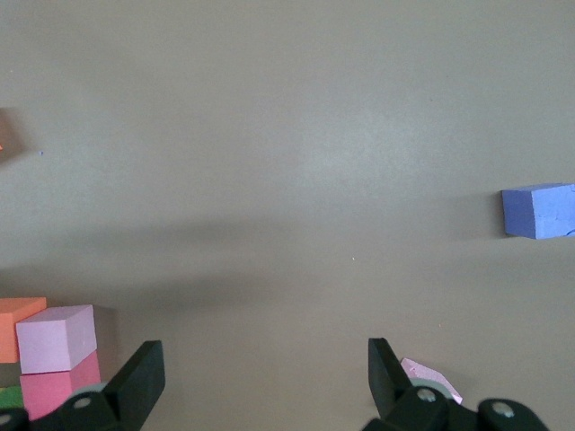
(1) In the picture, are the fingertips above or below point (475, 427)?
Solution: Above.
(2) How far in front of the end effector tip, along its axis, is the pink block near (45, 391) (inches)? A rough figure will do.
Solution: 9 inches.
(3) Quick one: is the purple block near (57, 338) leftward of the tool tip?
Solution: Yes.
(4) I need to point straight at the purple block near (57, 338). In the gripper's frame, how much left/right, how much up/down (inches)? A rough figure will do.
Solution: Left: 10 inches and down: 5 inches.
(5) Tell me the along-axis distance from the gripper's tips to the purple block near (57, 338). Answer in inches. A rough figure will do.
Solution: 9 inches.
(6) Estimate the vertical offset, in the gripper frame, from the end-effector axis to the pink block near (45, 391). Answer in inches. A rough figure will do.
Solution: Down: 7 inches.
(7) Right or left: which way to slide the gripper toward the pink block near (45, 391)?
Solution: Left.
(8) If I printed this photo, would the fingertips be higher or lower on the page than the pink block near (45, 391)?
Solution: Higher.
